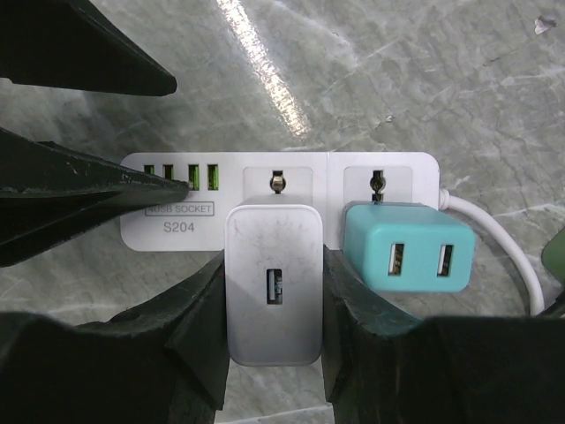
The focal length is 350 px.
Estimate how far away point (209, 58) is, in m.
0.195
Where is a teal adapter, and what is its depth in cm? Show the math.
Pixel: (403, 246)
Edges: (343, 245), (473, 250)
Size in the image = √((473 - 343)² + (250 - 245)²) = 130 px
Physical size ≈ 5.0 cm
Depth = focal length · physical size / size in the image = 350 · 5.0 / 130 = 13.5 cm
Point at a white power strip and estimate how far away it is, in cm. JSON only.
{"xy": [334, 178], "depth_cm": 17.1}
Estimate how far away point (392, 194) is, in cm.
17.1
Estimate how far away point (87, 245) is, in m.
0.201
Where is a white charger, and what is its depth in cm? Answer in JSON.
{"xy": [274, 252], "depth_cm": 11.1}
